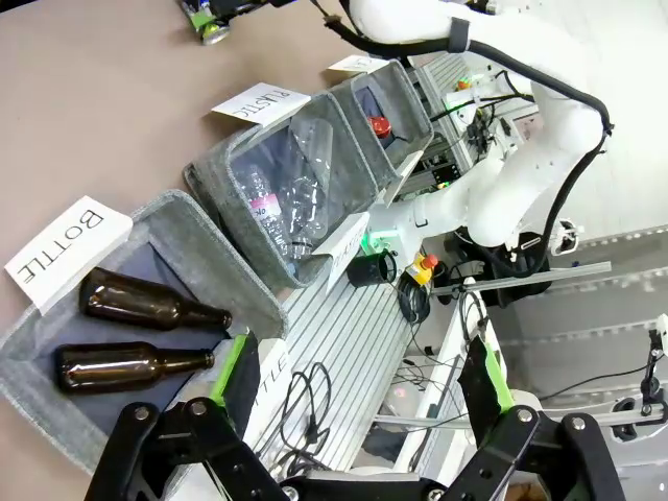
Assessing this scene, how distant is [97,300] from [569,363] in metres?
3.021

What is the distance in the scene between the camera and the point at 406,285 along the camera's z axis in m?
1.137

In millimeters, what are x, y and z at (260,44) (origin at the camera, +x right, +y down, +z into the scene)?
(-140, -404, 637)

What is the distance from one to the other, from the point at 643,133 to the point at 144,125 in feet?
10.323

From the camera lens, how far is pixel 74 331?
0.345 metres

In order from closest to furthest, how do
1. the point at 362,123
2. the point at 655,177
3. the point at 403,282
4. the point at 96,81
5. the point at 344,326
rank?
the point at 96,81
the point at 362,123
the point at 344,326
the point at 403,282
the point at 655,177

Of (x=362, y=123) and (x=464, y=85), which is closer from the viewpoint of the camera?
(x=362, y=123)

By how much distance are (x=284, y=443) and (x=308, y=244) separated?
0.398 m

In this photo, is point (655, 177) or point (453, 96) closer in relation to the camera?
point (453, 96)

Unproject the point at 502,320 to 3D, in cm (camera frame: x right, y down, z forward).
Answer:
(145.1, 55.8, 301.6)

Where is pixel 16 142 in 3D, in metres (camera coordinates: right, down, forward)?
(-0.368, -0.131, 0.312)

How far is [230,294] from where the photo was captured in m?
0.465

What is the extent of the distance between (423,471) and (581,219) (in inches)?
112.70

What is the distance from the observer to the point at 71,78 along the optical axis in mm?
366

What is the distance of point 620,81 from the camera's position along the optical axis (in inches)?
76.34

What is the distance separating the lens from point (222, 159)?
43.2cm

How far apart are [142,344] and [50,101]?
321 millimetres

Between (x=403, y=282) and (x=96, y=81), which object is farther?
(x=403, y=282)

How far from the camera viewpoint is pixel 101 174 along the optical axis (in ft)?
1.306

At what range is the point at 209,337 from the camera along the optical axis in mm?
482

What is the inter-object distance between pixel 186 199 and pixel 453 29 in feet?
1.223

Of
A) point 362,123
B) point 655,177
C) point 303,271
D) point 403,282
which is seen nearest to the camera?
point 303,271

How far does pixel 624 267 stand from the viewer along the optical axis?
2522 millimetres
